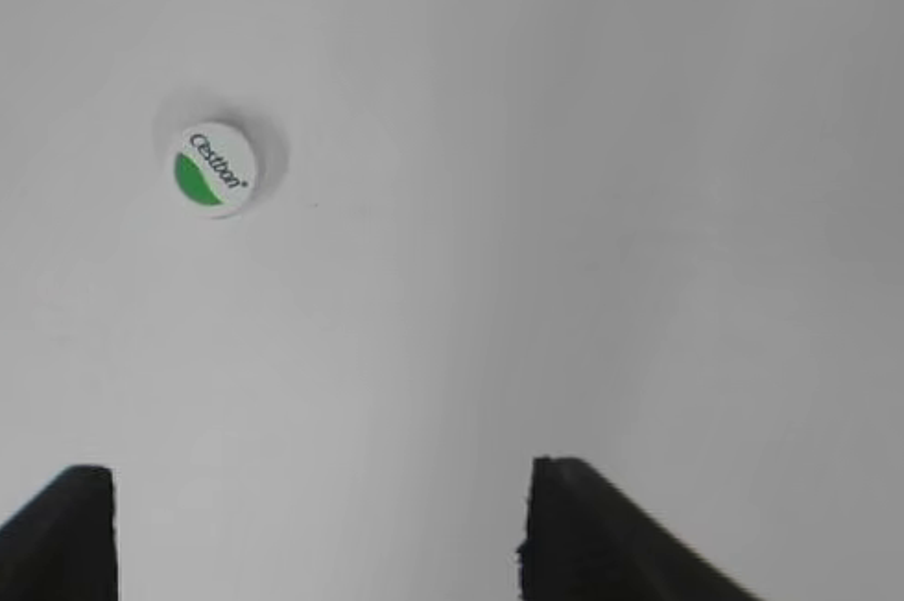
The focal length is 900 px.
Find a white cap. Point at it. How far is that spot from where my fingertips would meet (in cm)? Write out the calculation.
Where the fingertips would meet: at (324, 532), depth ≈ 12.1 cm
White cap: at (211, 155), depth ≈ 28.3 cm
Forward = object depth - fingertip depth = 28.3 - 12.1 = 16.2 cm
Right of the fingertips ≈ -3.7 cm
Down from the fingertips ≈ -8.4 cm
Distance = √(forward² + right² + down²) = √(16.2² + (-3.7)² + (-8.4)²) = 18.6 cm
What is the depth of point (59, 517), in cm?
10.0
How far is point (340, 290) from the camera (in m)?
0.30
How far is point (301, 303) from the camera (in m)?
0.30
